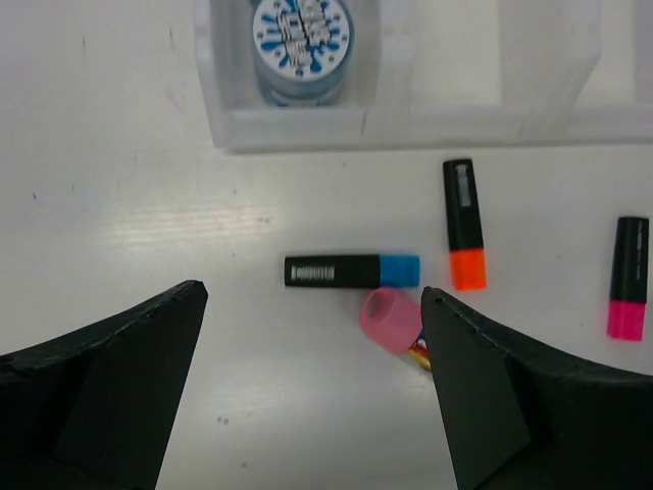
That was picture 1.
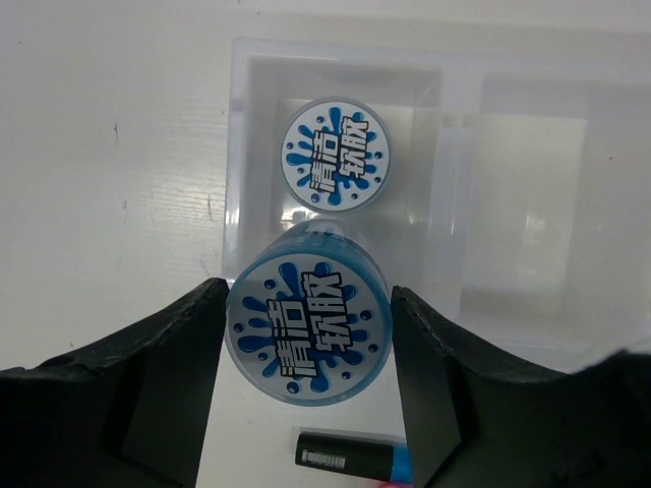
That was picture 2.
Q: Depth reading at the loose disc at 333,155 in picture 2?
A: 21.7 centimetres
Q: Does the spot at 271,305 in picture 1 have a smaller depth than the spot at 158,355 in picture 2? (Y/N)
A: N
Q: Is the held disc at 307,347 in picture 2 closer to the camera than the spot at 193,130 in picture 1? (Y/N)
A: Y
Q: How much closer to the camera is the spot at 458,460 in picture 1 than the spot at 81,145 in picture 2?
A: 18.7 centimetres
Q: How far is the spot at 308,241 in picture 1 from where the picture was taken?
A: 31.5 centimetres
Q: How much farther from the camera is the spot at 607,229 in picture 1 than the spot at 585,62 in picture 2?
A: 6.9 centimetres
